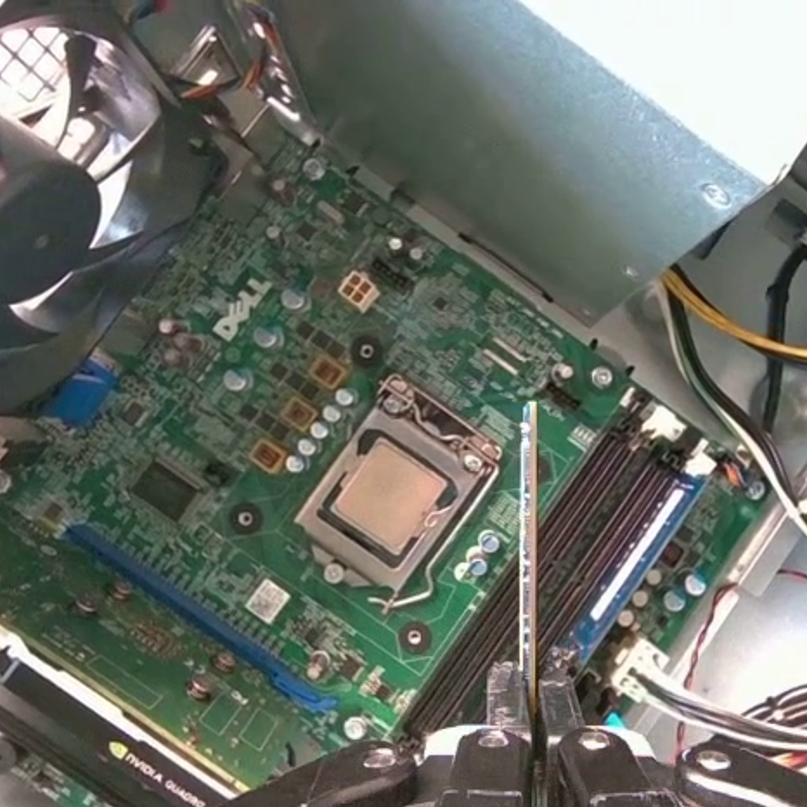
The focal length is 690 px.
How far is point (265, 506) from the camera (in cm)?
24.9
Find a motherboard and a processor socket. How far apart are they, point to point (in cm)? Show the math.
Motherboard: at (265, 553), depth ≈ 24.9 cm
Processor socket: at (414, 468), depth ≈ 24.7 cm
Gap across the image ≈ 6.3 cm
Depth gap = 24.9 - 24.7 = 0.2 cm
Straight-line distance = sqrt(gap across the image^2 + depth gap^2) = sqrt(6.3^2 + 0.2^2) = 6.3 cm
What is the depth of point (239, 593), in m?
0.248
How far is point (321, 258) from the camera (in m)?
0.253
